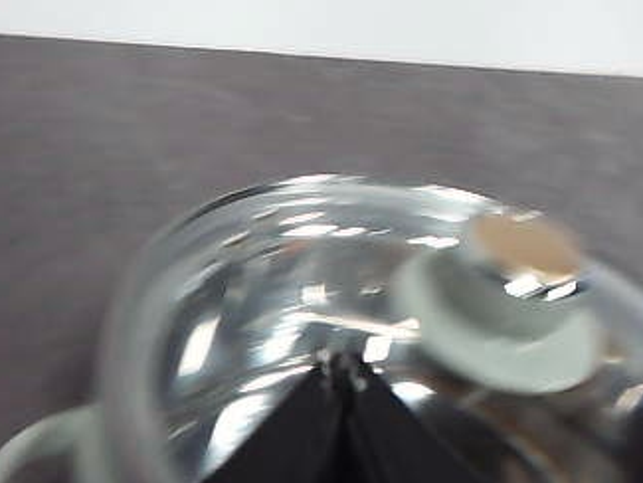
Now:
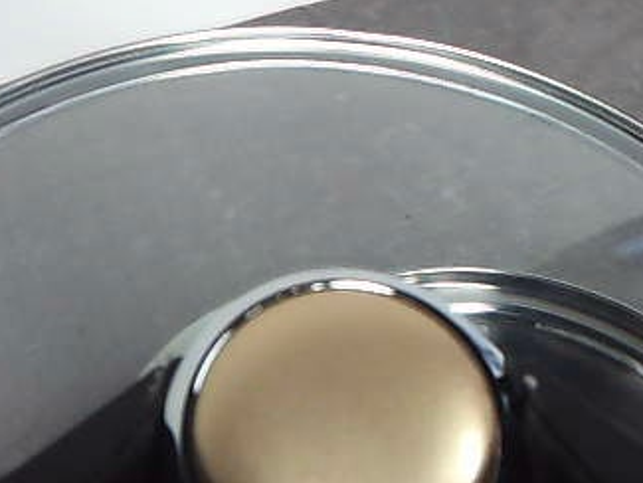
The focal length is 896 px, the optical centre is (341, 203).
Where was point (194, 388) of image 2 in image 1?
moved
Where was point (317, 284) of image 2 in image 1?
moved
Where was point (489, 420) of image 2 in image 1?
moved
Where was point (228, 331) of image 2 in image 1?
moved
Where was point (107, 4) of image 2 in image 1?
out of view
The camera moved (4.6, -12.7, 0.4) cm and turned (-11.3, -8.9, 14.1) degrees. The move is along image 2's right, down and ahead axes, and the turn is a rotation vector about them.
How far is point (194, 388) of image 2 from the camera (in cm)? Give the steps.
Match in image 1: it moved, so can't triangulate
Estimated depth ≈ 11.0 cm
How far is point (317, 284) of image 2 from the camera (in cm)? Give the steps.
Match in image 1: it moved, so can't triangulate
Estimated depth ≈ 11.7 cm
